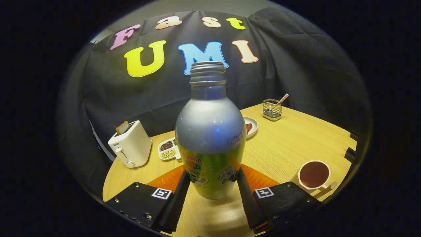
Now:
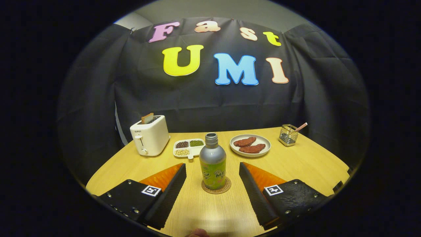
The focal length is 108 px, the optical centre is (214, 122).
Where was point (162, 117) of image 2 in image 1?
[137, 122]
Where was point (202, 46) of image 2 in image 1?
[164, 41]
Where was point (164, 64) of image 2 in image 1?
[128, 67]
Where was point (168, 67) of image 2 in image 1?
[132, 70]
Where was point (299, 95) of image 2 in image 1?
[272, 71]
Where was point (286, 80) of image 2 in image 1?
[255, 59]
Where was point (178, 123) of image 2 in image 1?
[156, 124]
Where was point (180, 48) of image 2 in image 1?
[142, 48]
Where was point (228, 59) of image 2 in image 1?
[193, 49]
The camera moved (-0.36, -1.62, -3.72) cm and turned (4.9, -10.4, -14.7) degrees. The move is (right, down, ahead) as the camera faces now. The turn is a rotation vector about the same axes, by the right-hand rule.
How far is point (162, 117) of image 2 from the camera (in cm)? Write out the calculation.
Match in image 1: (137, 122)
Lens distortion: too large to triangulate
Estimated depth ≈ 51.2 cm
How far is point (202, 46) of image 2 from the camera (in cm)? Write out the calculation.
Match in image 1: (164, 41)
Lens distortion: too large to triangulate
Estimated depth ≈ 57.5 cm
